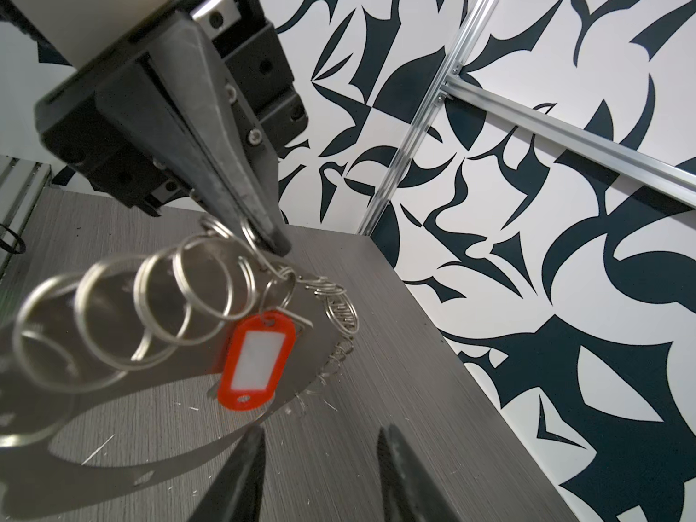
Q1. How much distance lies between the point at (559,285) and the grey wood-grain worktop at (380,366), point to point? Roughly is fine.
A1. 0.33 m

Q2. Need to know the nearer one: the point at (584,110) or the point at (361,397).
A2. the point at (361,397)

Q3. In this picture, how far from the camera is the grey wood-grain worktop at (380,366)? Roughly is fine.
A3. 0.52 m

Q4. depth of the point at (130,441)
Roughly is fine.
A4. 0.28 m

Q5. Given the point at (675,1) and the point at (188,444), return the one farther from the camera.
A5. the point at (675,1)

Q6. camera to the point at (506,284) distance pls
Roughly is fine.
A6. 0.62 m

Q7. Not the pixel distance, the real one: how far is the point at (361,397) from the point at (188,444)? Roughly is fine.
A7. 0.24 m

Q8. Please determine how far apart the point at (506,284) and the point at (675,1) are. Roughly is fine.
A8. 0.44 m

